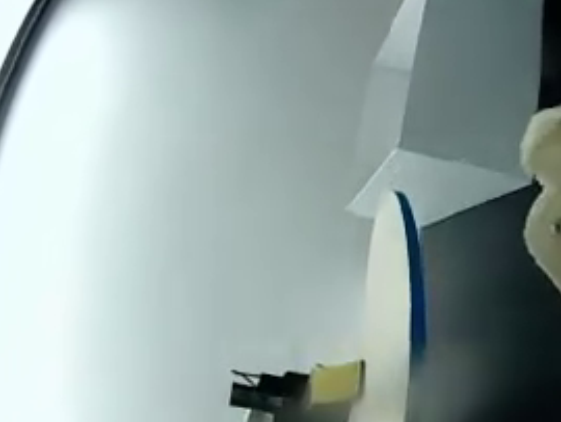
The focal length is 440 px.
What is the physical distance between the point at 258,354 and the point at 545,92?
1.344 metres

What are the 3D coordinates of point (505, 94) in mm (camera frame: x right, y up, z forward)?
(217, 128, 393)

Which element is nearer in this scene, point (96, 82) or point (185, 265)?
point (185, 265)

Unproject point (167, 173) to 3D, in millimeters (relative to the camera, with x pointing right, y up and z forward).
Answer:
(-443, 155, 1660)

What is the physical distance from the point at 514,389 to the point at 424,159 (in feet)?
0.764

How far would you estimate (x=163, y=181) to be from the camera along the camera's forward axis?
1654 millimetres

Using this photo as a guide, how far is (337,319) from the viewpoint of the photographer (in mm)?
1533

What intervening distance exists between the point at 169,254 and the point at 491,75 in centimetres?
138.2

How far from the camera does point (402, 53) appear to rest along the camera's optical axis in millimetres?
705

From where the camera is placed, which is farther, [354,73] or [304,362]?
[354,73]

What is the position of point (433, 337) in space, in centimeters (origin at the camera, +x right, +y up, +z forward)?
(21.4, -17.9, 57.3)

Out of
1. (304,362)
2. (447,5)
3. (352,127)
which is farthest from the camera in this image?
(352,127)

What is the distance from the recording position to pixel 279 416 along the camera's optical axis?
0.947 ft

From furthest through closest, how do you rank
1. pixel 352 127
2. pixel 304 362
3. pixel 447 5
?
pixel 352 127 > pixel 304 362 > pixel 447 5

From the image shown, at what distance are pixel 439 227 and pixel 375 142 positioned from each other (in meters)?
0.191

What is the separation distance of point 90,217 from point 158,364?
0.629 metres

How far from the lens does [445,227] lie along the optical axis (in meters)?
0.611

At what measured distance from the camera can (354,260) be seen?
1.576 m

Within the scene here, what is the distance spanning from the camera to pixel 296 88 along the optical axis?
1.694m

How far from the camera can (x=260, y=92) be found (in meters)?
1.698

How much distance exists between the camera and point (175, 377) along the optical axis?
1502 mm

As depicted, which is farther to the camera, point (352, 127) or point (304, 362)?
point (352, 127)

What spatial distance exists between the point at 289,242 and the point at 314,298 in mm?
222
